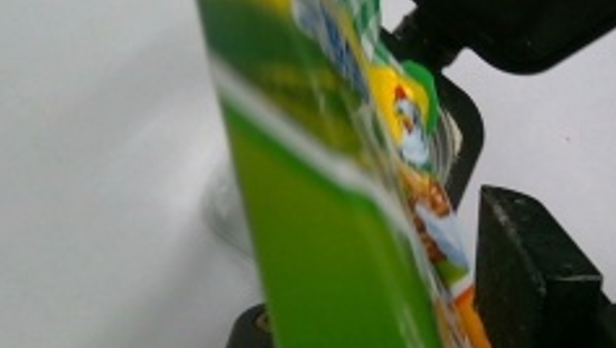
How far is point (185,92) from where the picture was taken? I need it in mm. Roughly is fine.
Answer: 256 mm
Estimate how far from the lens point (521,107) is. I need it in mm. Roughly is fine.
Answer: 325 mm
Camera-to-point (133,55) range? I need it in mm. Roughly is fine.
Answer: 253 mm
Quick one: how much further out is point (170,312) than point (513,266)? I need it in mm. Roughly is fine.
Answer: 141 mm
Give the depth of point (76,201) relative to the camera. I need it in mm. Roughly is fine.
Answer: 227 mm
How far does point (79,201) lie from the point of view of this shot? I need it in mm. Roughly is fine.
Answer: 227 mm
